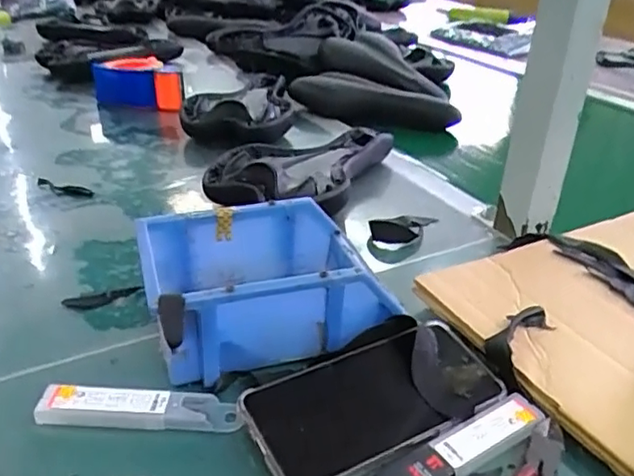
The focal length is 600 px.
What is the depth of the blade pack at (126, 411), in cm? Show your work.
Edge pixels: (36, 405), (241, 416)
Actual size ≈ 13.0 cm
Size in pixels = √((241 - 36)² + (416 - 405)²) = 205 px
Depth = focal length · actual size / size in pixels = 600 · 13.0 / 205 = 38.0 cm
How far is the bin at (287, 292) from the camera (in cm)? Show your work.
Edge pixels: (168, 377), (405, 310)
Actual size ≈ 18.3 cm
Size in pixels = √((405 - 168)² + (377 - 310)²) = 246 px
Depth = focal length · actual size / size in pixels = 600 · 18.3 / 246 = 44.6 cm
